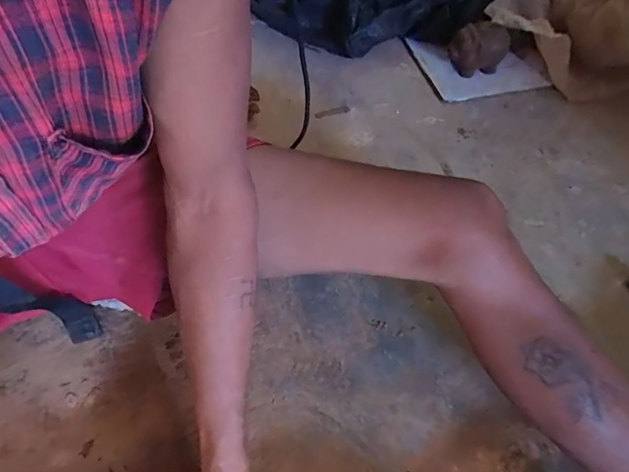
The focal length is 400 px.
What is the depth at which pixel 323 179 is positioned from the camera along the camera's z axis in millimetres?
432

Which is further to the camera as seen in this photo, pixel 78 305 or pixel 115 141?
pixel 78 305

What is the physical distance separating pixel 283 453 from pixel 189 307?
199 mm

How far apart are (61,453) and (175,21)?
423 millimetres

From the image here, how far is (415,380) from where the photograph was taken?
459 mm

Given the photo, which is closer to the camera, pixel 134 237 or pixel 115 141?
pixel 115 141

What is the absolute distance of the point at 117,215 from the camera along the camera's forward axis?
399mm

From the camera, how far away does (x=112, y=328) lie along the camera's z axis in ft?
1.526

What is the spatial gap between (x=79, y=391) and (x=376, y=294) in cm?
35.7

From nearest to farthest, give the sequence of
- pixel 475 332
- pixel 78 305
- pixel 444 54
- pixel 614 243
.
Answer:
pixel 475 332 < pixel 78 305 < pixel 614 243 < pixel 444 54

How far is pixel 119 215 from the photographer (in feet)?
1.310

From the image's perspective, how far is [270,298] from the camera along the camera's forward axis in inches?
19.59

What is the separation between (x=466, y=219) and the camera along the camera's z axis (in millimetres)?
384

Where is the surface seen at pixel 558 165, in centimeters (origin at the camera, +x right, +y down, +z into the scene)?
(37.2, -10.7, 60.4)

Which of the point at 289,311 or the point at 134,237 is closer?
the point at 134,237

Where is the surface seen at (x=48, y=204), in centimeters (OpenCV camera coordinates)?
(-18.4, -2.2, 27.4)

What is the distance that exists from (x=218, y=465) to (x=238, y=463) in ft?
0.055

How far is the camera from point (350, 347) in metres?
0.475

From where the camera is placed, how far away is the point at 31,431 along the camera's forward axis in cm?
40.6

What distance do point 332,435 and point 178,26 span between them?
39.9 centimetres

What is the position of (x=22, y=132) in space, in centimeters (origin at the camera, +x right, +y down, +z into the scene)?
(-15.7, -5.6, 21.3)

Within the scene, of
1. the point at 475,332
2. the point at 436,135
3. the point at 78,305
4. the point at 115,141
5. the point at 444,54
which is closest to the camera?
the point at 115,141

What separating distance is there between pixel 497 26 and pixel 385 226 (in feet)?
1.698
